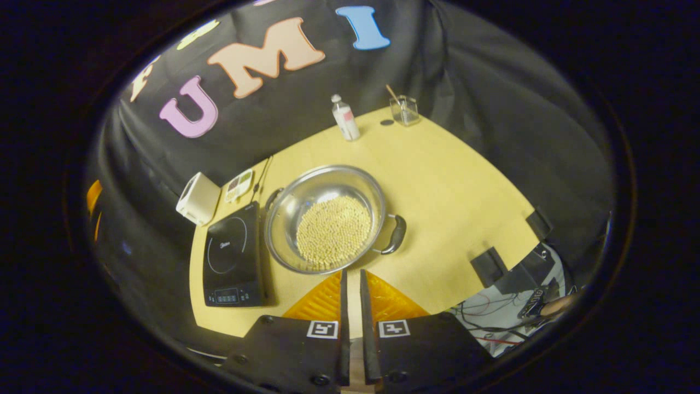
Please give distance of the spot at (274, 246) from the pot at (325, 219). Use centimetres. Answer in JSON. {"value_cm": 13.9}
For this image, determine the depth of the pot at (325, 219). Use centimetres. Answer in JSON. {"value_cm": 40.8}
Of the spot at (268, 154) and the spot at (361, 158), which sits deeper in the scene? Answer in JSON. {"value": "spot at (268, 154)"}
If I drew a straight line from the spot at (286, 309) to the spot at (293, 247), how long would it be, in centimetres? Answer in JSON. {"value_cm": 16.9}
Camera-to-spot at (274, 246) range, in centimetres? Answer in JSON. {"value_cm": 33.2}
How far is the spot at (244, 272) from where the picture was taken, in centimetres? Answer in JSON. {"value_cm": 33.0}
